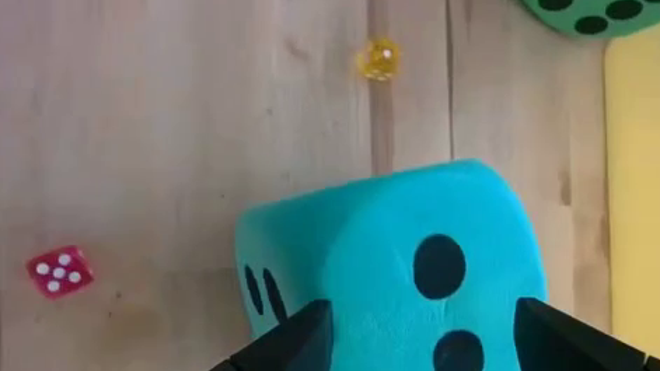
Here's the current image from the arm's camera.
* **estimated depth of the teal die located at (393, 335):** 122 millimetres
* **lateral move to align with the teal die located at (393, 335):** left 10 millimetres
